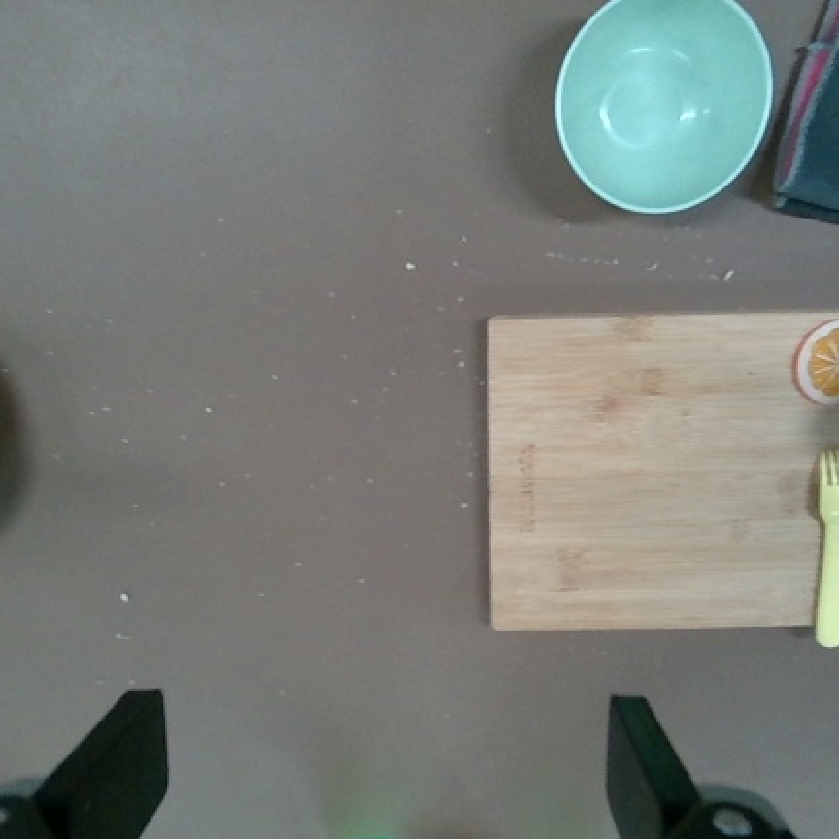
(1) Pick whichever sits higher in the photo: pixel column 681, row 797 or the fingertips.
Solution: The fingertips are higher in the photo.
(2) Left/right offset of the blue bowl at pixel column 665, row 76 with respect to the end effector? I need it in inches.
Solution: Should be 5.8 inches right.
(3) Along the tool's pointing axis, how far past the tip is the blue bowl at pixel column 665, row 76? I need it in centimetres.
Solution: I'd say 31.2 centimetres.
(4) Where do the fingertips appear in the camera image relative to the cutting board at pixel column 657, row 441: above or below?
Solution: The fingertips appear below the cutting board at pixel column 657, row 441 in the camera image.
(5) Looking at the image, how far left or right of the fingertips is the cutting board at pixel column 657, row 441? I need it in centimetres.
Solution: From here, 16.2 centimetres right.
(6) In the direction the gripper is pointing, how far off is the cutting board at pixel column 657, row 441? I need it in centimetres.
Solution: Approx. 35.8 centimetres.
